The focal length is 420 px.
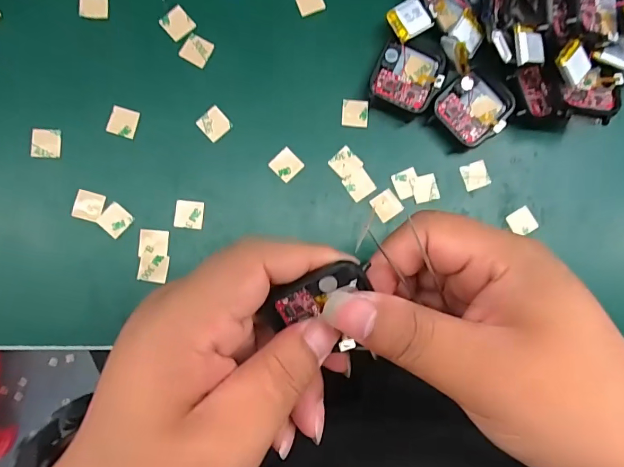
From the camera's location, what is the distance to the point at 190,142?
0.239 meters

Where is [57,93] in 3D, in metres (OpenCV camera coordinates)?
(-0.142, -0.078, 0.235)

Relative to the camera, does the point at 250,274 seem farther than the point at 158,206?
No

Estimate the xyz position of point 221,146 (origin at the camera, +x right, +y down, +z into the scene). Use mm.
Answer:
(-52, -50, 241)

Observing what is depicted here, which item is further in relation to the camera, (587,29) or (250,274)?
(587,29)

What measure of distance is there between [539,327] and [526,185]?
0.433ft

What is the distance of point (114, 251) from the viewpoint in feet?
0.753

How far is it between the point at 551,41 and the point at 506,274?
0.487 ft

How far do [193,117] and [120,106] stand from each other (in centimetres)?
4.1

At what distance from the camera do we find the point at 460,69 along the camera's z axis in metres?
0.238

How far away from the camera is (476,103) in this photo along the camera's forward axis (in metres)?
0.254

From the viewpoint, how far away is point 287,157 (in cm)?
24.3

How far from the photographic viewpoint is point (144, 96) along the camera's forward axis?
23.9cm

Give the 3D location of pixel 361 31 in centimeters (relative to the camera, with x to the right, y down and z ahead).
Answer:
(3.0, -12.3, 25.7)

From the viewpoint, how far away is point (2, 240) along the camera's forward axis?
0.745ft

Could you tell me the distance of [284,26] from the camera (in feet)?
0.815

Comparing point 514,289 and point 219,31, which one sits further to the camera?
point 219,31

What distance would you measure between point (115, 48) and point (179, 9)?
1.66 inches

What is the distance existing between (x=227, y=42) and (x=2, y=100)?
127mm

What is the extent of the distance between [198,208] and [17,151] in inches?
4.03

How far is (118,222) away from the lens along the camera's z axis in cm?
23.2
